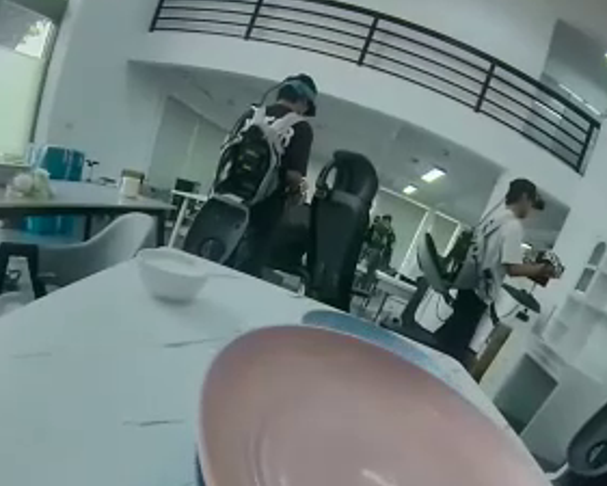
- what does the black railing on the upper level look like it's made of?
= The railing looks like it's made of metal.
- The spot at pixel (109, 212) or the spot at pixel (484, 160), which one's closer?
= spot at pixel (109, 212)
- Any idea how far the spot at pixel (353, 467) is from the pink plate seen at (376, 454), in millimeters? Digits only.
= 19
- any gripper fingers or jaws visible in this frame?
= No, none visible
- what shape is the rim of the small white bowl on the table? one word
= Round
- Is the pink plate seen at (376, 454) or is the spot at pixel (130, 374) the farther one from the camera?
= spot at pixel (130, 374)
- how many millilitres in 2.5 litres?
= 2500 ml
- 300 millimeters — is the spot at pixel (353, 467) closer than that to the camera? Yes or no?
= yes
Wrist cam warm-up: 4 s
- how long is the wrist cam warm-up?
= The wrist cam warm-up is 4 s.
